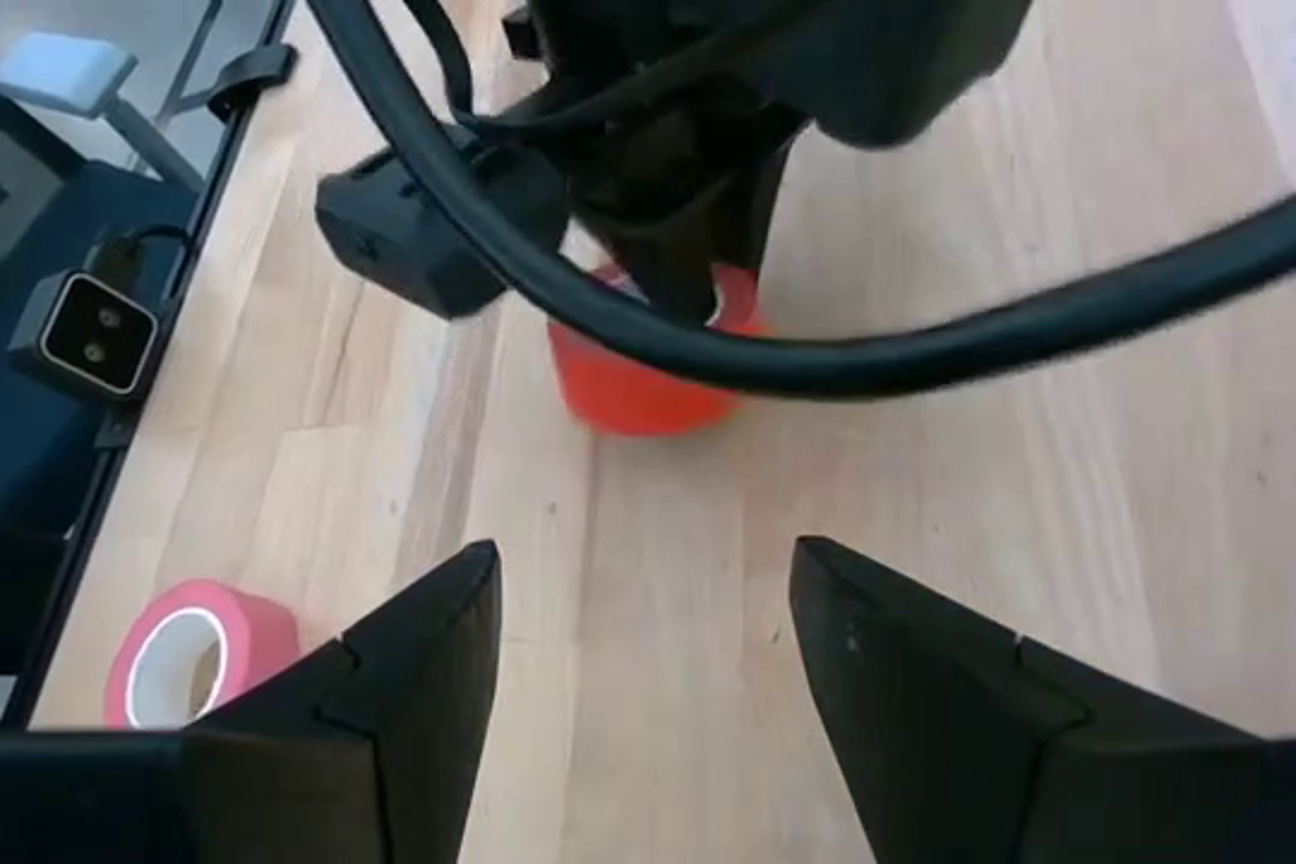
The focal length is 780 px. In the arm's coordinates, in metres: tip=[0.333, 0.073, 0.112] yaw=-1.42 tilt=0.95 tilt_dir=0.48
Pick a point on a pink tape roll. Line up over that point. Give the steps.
Pink tape roll: pixel (200, 620)
Going straight down, the gripper lands at: (788, 712)
Gap right in the image ≈ -0.187 m
Gap up in the image ≈ 0.039 m
Image right, in the arm's axes = (cos(yaw), sin(yaw)) = (cos(-1.42), sin(-1.42)) = (0.150, -0.989)
Image up, in the arm's axes = (-sin(yaw), cos(yaw)) = (0.989, 0.150)
Move = gap right * image right + gap up * image up = -0.187 * (0.150, -0.989) + 0.039 * (0.989, 0.150) = (0.011, 0.191) m
New position = tip + move = (0.333, 0.073) + (0.011, 0.191) = (0.344, 0.264) m
Length of the move = sqrt(0.011^2 + 0.191^2) = 0.191 m
Already lined up (within 0.02 m)? 0.191 >= 0.02, so no
